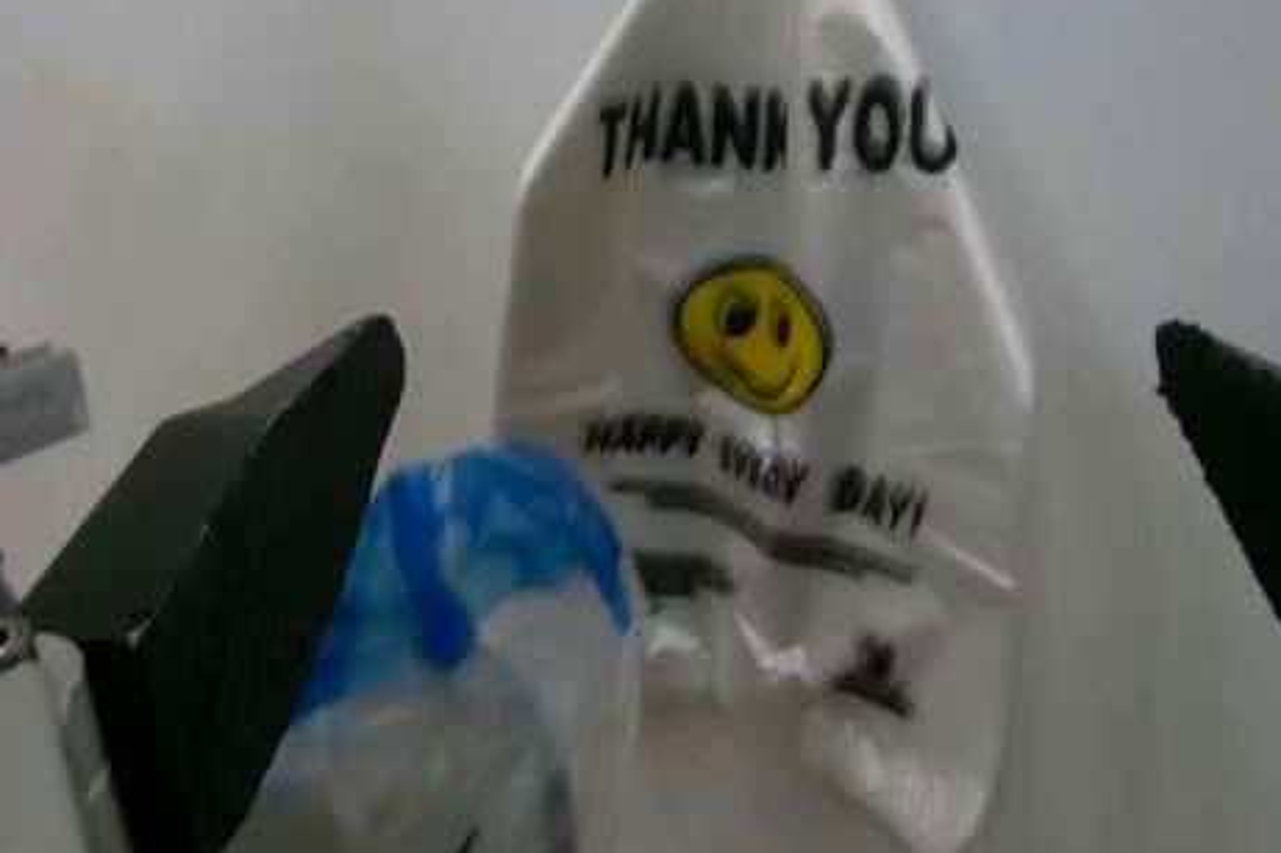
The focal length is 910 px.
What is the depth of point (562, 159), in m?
0.46
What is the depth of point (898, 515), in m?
0.45
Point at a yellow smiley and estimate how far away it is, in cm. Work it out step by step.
Pixel: (754, 332)
Opposite edges: (700, 277), (812, 389)
Apparent size = sqrt((812 - 700)**2 + (389 - 277)**2) = 158 px
Real size ~ 8.6 cm
Distance = focal length * real size / apparent size = 910 * 8.6 / 158 = 49.5 cm
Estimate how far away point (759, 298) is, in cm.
51.1
